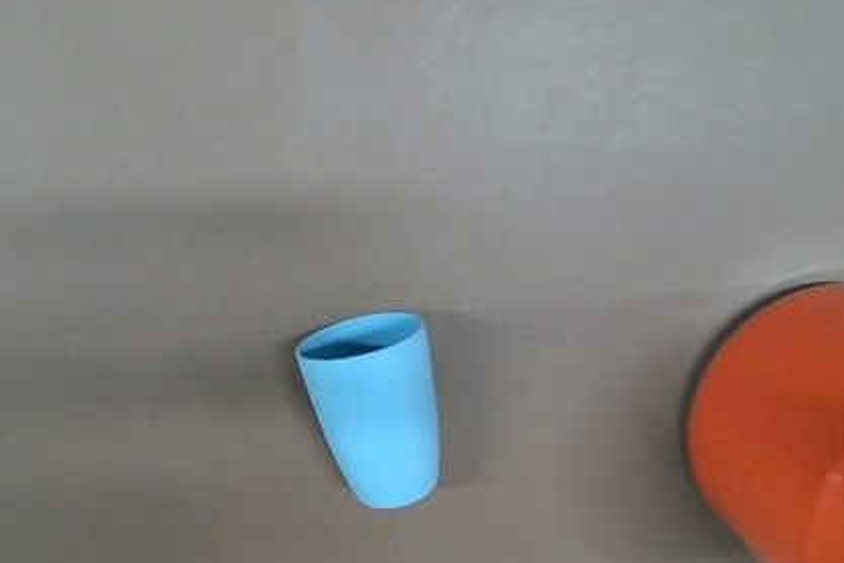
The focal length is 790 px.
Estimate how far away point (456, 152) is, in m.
0.465
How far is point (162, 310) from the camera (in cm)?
49.5
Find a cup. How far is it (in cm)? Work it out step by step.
Pixel: (371, 410)
Opposite edges: (356, 316), (391, 509)
Size in pixels = √((391 - 356)² + (509 - 316)²) = 196 px
Actual size ≈ 12.2 cm
Depth = focal length · actual size / size in pixels = 790 · 12.2 / 196 = 49.2 cm
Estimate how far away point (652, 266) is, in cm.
48.1
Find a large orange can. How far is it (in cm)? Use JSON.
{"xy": [832, 470], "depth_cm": 34.6}
